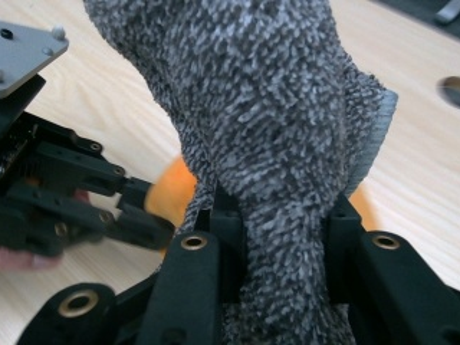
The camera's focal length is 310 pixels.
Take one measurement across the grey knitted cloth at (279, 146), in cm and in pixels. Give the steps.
Real span ≈ 6.5 cm
Opposite edges: (198, 181), (393, 99)
Span in the image = √((393 - 198)² + (181 - 99)²) = 212 px
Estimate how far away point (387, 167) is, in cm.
28.8
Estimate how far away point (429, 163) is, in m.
0.292
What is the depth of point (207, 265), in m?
0.064
